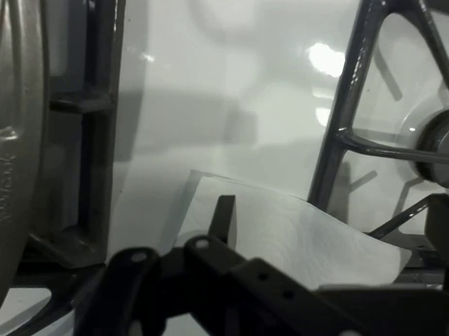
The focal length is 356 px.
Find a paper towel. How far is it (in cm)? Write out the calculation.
Position in the image: (284, 234)
Opposite edges: (188, 206), (399, 273)
Size in pixels = sqrt((399 - 188)^2 + (273 - 206)^2) = 221 px
Physical size ≈ 16.5 cm
Depth = focal length * physical size / size in pixels = 356 * 16.5 / 221 = 26.6 cm
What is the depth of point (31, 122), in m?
0.139
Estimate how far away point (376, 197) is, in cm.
33.8
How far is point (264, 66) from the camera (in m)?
0.236
